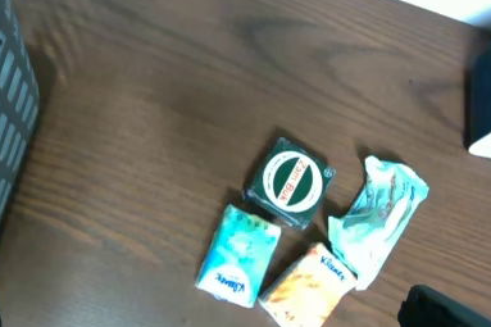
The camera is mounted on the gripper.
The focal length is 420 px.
Q1. Would the mint packet @ (246, 237) make it through a 3 cm-wide passage?
A1. No

Q2. How much does the mint packet @ (246, 237) measure along its longest side, in cm?
A2. 7.5

Q3. Kindly provide the distance between the mint packet @ (246, 237) and the soft green-and-white packet @ (363, 234). (Unit: cm)
A3. 10.3

